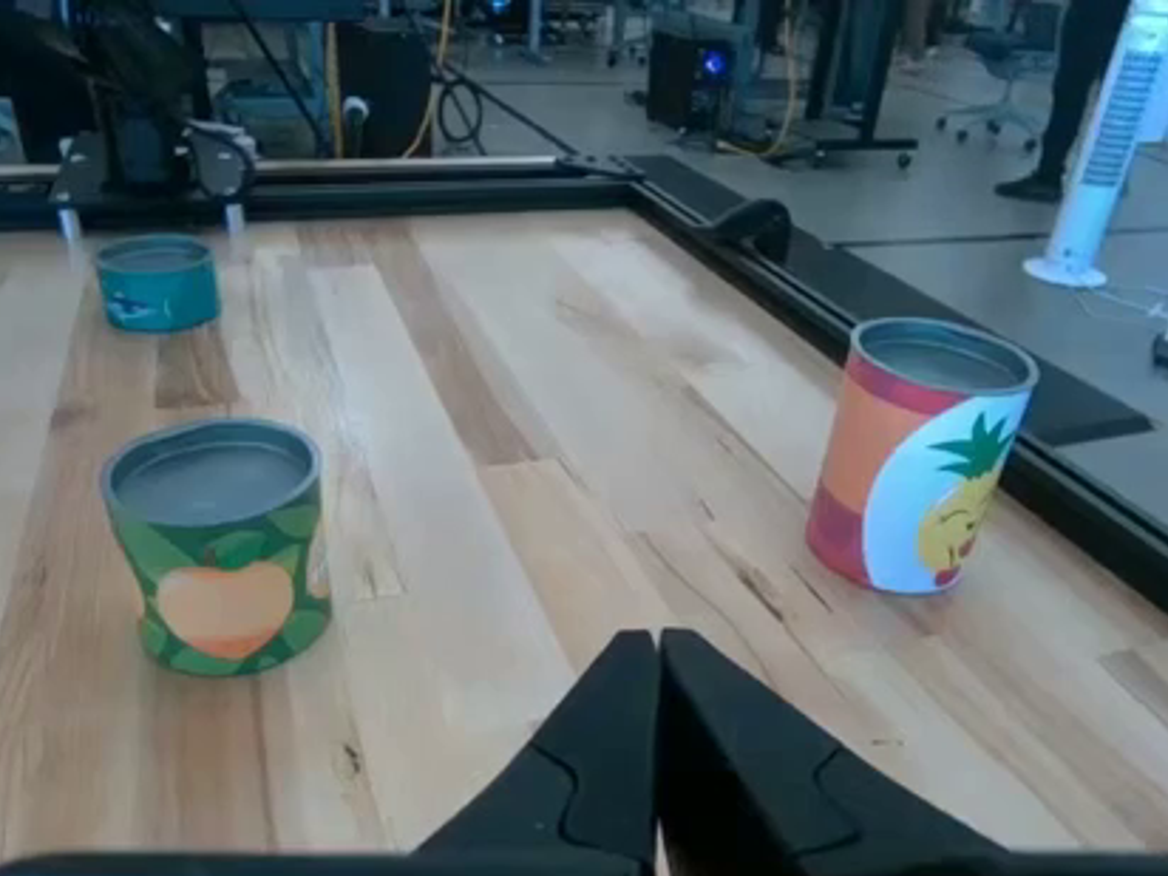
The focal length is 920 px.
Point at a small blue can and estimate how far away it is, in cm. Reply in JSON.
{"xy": [154, 270], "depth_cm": 49.4}
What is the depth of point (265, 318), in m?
0.531
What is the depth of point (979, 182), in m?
4.723
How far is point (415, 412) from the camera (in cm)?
44.6
